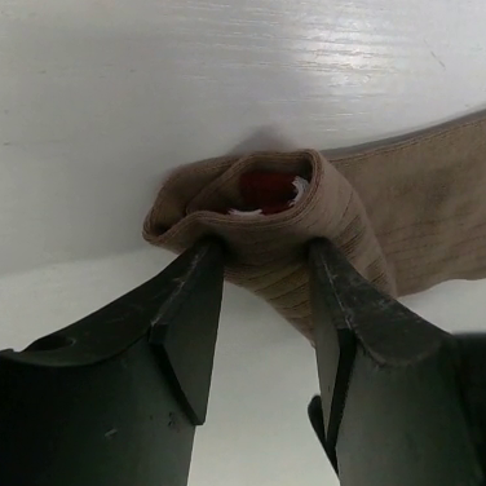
Query: How much lateral travel brings the tool tip in line with the tan sock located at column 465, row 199, in mm? A rough figure will do. Number only. Use signs: + is right.
Result: 72
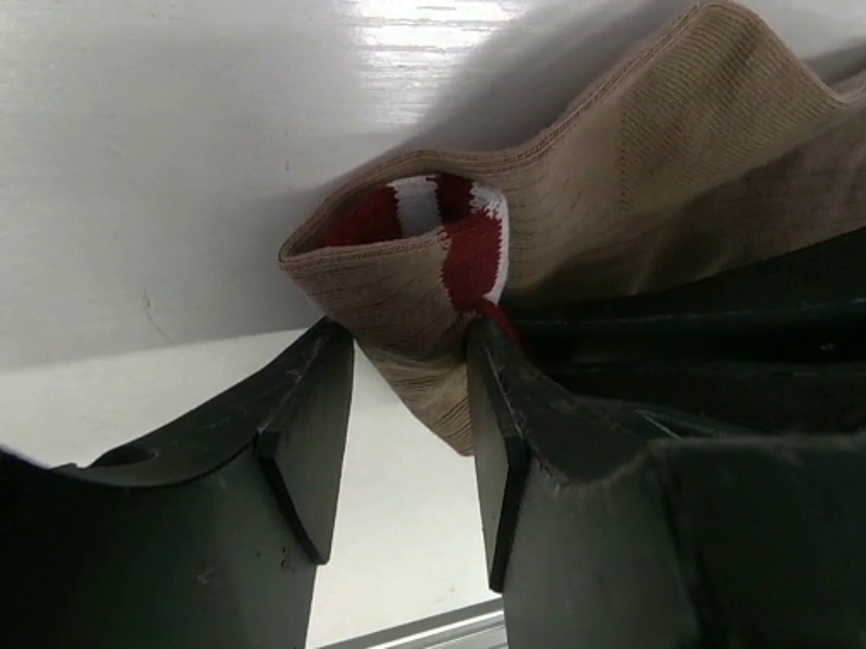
Query: How much lateral travel brings the tool tip in line with the tan sock, in mm? A rough figure will do. Number only. Positive means right.
Result: 67
